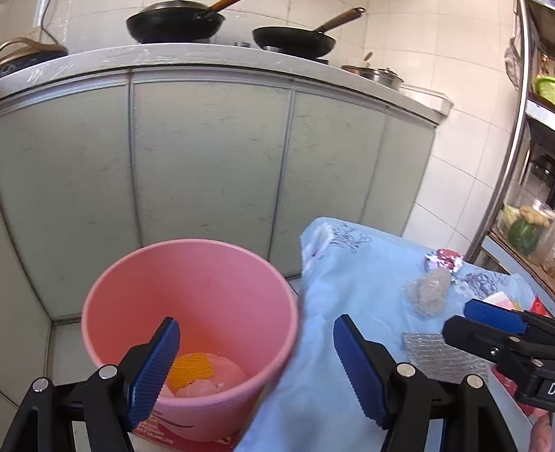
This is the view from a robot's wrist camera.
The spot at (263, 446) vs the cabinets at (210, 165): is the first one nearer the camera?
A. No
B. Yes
B
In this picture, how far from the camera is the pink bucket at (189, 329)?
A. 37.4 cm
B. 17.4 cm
A
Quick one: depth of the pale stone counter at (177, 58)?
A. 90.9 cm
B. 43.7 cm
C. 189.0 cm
B
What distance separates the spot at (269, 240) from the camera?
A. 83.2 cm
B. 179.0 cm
A
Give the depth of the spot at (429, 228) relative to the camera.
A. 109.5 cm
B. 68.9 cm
A
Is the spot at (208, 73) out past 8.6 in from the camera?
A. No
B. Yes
B
